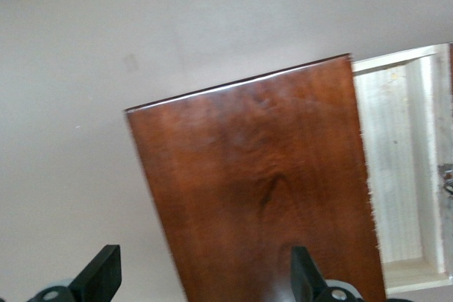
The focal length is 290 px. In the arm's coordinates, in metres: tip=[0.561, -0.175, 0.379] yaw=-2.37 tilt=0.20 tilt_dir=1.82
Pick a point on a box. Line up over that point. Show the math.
Box: at (260, 200)
Going straight down, the gripper lands at: (230, 157)
Gap right in the picture ≈ 0.034 m
Gap up in the picture ≈ -0.051 m
Picture right, in the arm's axes = (cos(yaw), sin(yaw)) = (cos(-2.37), sin(-2.37)) = (-0.717, -0.697)
Picture up, in the arm's axes = (-sin(yaw), cos(yaw)) = (0.697, -0.717)
Move = gap right × picture right + gap up × picture up = 0.034 × (-0.717, -0.697) + (-0.051) × (0.697, -0.717) = (-0.060, 0.013) m
Target = tip + move = (0.561, -0.175) + (-0.060, 0.013) = (0.501, -0.162) m
Distance to move = √((-0.060)² + 0.013²) = 0.061 m
Lined up before the move (within 0.02 m)? 0.061 ≥ 0.02, so no
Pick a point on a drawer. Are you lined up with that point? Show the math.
Drawer: at (401, 177)
Going straight down, the gripper lands at: (230, 157)
Gap right in the picture ≈ 0.233 m
Gap up in the picture ≈ -0.054 m
Picture right, in the arm's axes = (cos(yaw), sin(yaw)) = (cos(-2.37), sin(-2.37)) = (-0.717, -0.697)
Picture up, in the arm's axes = (-sin(yaw), cos(yaw)) = (0.697, -0.717)
Move = gap right × picture right + gap up × picture up = 0.233 × (-0.717, -0.697) + (-0.054) × (0.697, -0.717) = (-0.205, -0.124) m
Target = tip + move = (0.561, -0.175) + (-0.205, -0.124) = (0.356, -0.299) m
Distance to move = √((-0.205)² + (-0.124)²) = 0.240 m
Lined up (within 0.02 m)? 0.240 ≥ 0.02, so no
